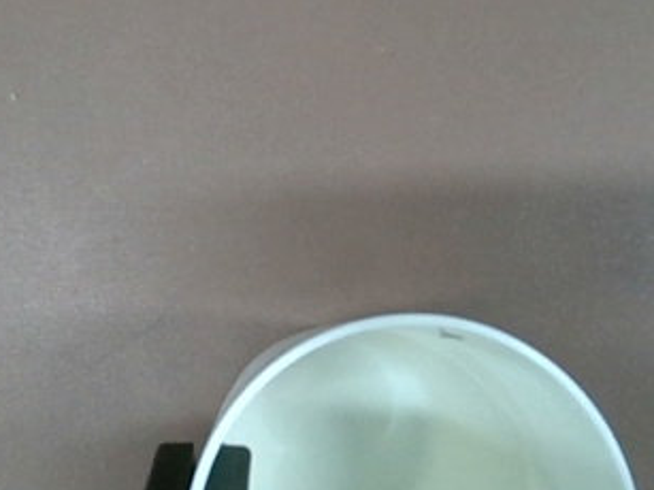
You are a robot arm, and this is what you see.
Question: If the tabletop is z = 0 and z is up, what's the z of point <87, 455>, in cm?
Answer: 0.0

